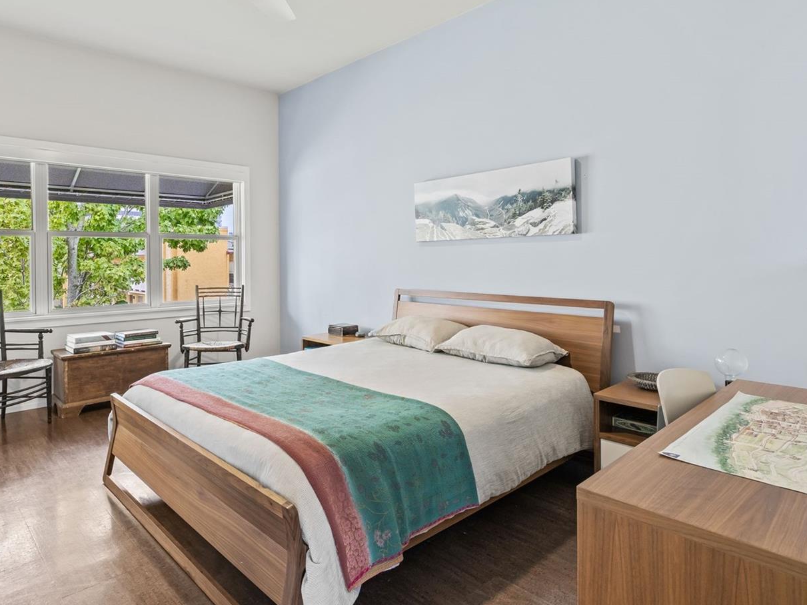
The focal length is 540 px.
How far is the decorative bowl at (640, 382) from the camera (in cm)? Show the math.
Edge pixels: (627, 377), (657, 378)
True size ≈ 15.1 cm
Apparent size = √((657 - 627)² + (378 - 377)²) = 30 px
Distance = focal length · true size / apparent size = 540 · 15.1 / 30 = 271.8 cm
